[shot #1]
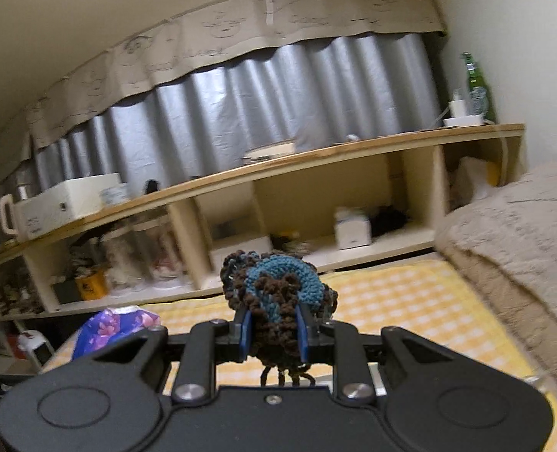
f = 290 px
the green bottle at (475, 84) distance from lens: 69.6 cm
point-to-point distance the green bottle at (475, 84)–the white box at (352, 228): 66.6 cm
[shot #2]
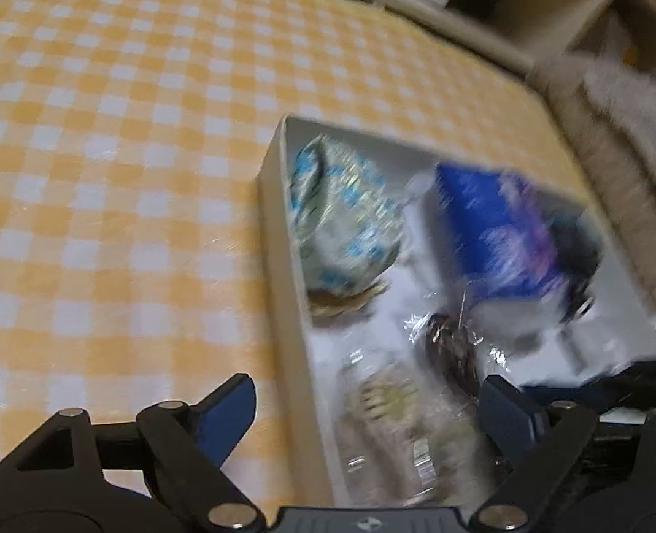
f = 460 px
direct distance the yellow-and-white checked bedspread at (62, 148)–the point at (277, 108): 17.4 cm
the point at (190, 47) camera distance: 35.0 cm
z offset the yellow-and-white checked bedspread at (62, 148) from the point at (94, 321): 4.3 cm
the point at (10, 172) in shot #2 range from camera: 22.1 cm
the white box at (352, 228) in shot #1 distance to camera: 77.3 cm
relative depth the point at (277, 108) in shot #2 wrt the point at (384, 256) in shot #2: 11.7 cm
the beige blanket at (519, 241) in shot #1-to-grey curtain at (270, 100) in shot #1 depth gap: 56.7 cm
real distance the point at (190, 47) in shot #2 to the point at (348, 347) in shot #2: 28.5 cm
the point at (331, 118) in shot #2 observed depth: 37.8 cm
